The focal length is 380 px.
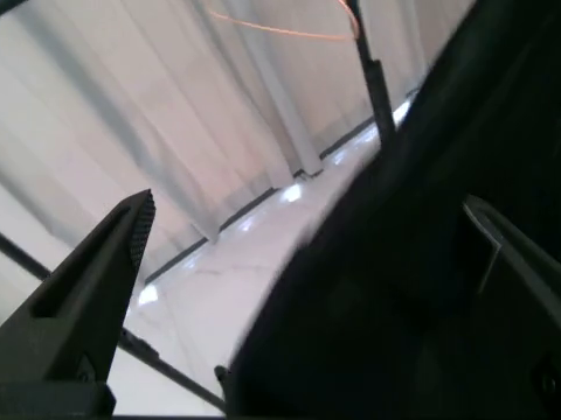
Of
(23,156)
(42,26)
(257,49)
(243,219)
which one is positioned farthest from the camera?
(243,219)

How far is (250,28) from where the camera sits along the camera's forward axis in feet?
4.433

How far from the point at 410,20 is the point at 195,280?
4.628 ft

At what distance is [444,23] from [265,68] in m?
0.939

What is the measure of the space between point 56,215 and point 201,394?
87.8 cm

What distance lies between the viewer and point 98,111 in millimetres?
1272

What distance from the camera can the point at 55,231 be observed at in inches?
54.16

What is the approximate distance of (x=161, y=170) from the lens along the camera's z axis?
4.836 feet

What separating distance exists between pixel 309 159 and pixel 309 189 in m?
0.134

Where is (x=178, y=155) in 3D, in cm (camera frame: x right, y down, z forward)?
(-40.8, -21.6, 150.3)

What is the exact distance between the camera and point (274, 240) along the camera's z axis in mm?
1571

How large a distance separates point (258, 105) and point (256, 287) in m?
0.709

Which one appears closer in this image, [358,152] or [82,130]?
[82,130]

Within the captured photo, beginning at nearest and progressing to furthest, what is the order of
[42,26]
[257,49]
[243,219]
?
[42,26]
[257,49]
[243,219]

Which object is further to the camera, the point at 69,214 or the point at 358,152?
the point at 358,152

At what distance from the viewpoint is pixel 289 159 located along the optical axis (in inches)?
65.63

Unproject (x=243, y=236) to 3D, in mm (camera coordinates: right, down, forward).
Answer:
(-161, 114, 1655)

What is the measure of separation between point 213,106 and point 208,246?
0.604m

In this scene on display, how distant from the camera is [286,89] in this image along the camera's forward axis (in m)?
1.498

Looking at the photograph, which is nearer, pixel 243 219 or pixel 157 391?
pixel 157 391

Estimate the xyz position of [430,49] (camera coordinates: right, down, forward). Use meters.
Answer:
(0.692, -0.743, 1.779)

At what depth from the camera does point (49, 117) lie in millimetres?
1208

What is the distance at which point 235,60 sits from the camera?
1385 mm
